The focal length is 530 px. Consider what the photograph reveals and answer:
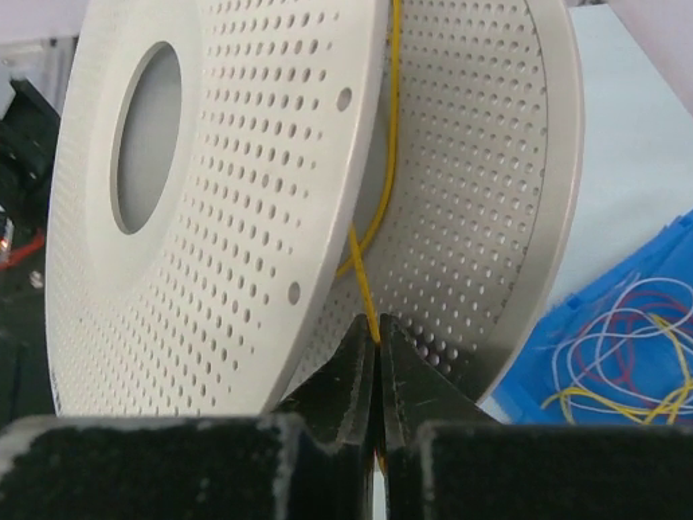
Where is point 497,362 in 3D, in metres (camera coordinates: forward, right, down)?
(0.132, 0.039, 0.026)

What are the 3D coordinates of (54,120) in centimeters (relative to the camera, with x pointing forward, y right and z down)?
(50.2, -26.9, -12.9)

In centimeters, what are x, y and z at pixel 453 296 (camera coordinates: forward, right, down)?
(14.5, 3.0, 1.0)

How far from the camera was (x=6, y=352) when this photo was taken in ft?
1.615

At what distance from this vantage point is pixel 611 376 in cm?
45.4

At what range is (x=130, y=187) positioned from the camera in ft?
0.546

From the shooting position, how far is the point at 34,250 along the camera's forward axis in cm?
55.2

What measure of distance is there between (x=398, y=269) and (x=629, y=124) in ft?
1.989

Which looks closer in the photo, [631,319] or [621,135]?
[631,319]

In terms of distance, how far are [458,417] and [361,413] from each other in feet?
0.049

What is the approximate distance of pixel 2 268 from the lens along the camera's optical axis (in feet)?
1.782

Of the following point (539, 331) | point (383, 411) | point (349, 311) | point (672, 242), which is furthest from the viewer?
point (672, 242)

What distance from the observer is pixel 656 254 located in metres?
0.417

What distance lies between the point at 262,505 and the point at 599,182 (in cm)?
63.5

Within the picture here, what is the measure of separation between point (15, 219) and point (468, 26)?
1.733 feet

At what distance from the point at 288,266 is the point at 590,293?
1.166 feet

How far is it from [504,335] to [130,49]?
0.488 feet

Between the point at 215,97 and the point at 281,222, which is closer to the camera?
the point at 281,222

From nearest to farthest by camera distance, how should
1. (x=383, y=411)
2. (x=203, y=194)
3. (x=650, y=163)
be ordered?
(x=383, y=411) < (x=203, y=194) < (x=650, y=163)

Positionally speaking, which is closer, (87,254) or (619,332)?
(87,254)

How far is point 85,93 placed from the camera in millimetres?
206

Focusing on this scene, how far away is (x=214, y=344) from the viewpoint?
0.337 ft

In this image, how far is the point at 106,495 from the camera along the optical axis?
3.2 centimetres
